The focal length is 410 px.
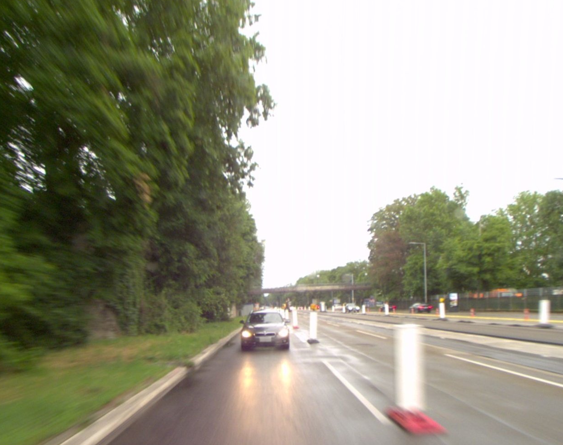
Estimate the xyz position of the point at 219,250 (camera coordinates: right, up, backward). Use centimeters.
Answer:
(-388, -181, -2569)

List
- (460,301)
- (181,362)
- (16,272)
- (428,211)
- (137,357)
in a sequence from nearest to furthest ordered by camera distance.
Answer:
(16,272)
(181,362)
(137,357)
(460,301)
(428,211)

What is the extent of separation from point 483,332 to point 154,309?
1446 centimetres

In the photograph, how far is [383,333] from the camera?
18.5 meters

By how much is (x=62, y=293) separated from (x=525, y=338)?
586 inches

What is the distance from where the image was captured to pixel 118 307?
48.8 ft

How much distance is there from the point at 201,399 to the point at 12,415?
3002 mm

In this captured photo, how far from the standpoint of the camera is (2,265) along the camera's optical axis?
824 centimetres

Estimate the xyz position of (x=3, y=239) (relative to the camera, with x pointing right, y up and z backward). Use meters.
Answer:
(-6.34, -0.40, -9.34)

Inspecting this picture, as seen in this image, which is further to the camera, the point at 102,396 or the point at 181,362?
the point at 181,362

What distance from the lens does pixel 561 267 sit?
79.4 metres

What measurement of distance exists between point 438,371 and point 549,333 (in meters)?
8.69

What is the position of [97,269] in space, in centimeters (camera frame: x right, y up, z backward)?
(-562, -144, -1244)

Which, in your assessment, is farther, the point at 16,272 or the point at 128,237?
the point at 128,237

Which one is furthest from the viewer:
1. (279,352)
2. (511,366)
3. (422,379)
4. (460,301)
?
(460,301)

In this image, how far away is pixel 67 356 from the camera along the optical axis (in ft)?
34.8

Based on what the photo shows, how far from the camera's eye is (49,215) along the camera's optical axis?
11.4m

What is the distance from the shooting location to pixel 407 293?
226 feet

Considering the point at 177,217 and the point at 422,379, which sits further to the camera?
the point at 177,217

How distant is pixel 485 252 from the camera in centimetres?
5003

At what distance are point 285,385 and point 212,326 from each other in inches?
803

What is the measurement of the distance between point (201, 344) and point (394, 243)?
69.2 meters

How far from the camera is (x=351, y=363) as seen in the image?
1001cm
